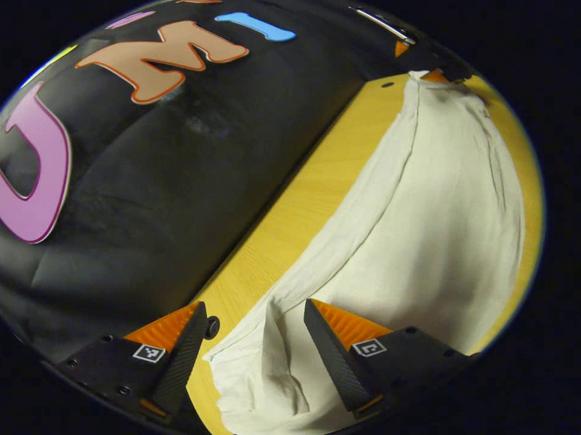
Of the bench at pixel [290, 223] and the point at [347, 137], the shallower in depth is the bench at pixel [290, 223].
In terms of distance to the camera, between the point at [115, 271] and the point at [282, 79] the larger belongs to the point at [282, 79].
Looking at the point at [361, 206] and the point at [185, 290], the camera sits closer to the point at [361, 206].
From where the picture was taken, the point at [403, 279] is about 0.141 metres away.
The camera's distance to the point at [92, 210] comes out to 0.184 metres.
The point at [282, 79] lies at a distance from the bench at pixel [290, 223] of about 0.387 metres.
